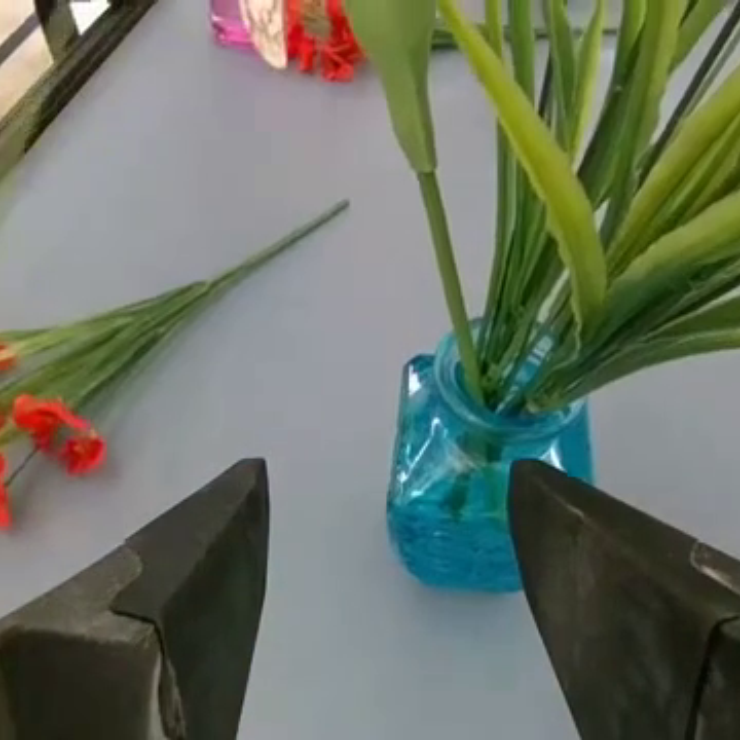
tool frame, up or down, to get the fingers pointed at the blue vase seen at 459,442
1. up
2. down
2
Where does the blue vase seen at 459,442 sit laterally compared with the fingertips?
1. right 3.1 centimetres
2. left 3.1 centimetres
1
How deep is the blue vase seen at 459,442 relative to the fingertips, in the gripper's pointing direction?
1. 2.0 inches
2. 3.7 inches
2
